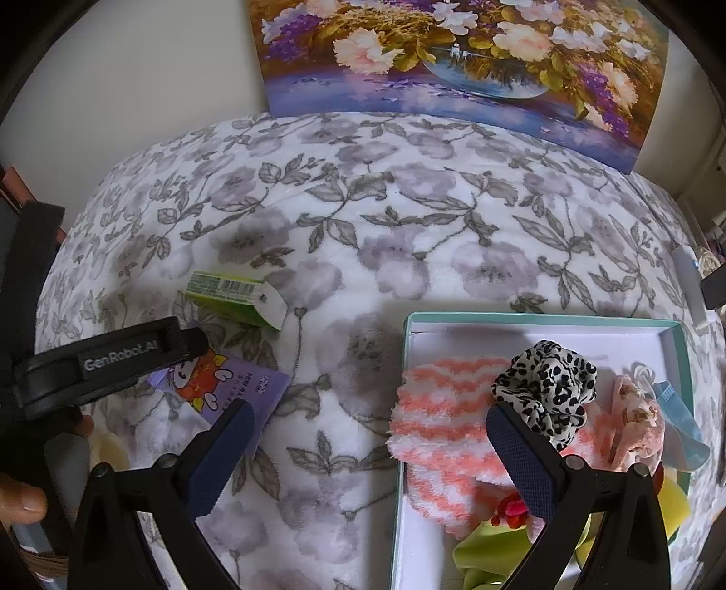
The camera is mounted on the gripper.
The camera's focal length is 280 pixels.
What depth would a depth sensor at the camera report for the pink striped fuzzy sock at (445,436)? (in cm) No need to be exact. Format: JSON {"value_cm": 12}
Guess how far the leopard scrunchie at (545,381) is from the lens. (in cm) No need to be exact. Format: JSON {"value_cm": 11}
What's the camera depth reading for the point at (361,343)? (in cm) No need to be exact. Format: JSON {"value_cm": 19}
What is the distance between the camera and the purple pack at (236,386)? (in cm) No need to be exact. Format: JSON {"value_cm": 17}
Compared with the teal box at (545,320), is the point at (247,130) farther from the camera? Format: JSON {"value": true}
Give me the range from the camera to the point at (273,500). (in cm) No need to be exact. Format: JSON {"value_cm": 15}
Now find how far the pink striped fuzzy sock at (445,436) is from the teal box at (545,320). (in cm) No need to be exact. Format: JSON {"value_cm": 11}
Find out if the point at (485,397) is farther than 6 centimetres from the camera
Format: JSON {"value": true}
